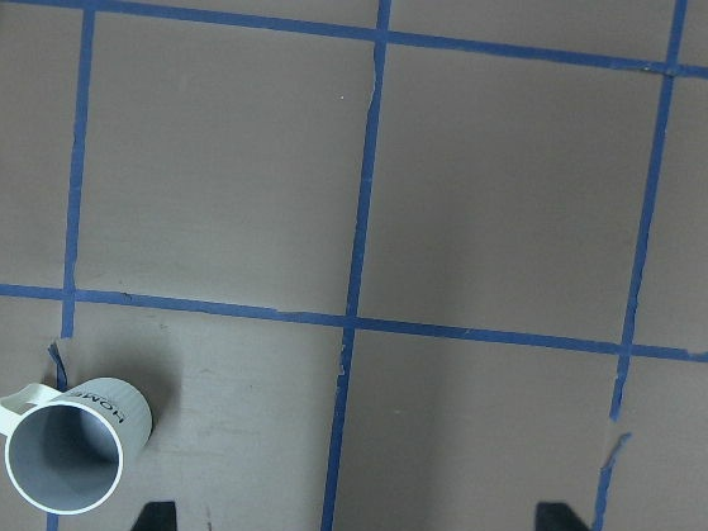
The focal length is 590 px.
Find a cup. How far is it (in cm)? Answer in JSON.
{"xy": [70, 442], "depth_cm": 49.9}
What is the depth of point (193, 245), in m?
0.50
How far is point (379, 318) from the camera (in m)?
0.51
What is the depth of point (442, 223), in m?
0.50
